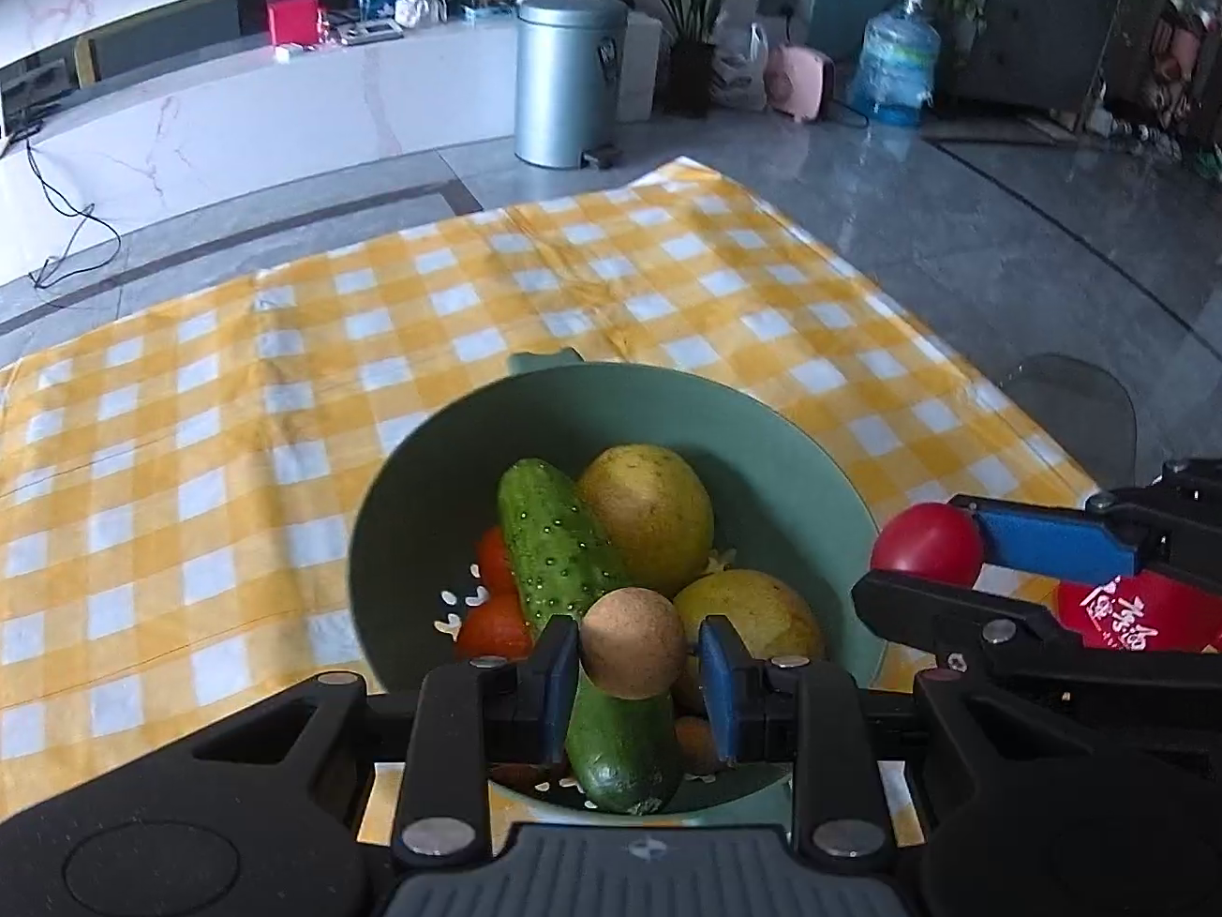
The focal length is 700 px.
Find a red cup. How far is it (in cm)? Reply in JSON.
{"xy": [1139, 615], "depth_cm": 26.8}
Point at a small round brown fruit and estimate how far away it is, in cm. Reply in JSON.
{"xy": [631, 643], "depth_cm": 14.0}
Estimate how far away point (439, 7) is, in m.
1.405
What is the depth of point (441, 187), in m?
1.426
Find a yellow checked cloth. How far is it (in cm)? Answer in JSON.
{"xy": [174, 449], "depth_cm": 34.4}
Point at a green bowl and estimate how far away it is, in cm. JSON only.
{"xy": [417, 497], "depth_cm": 26.9}
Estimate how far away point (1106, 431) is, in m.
0.669
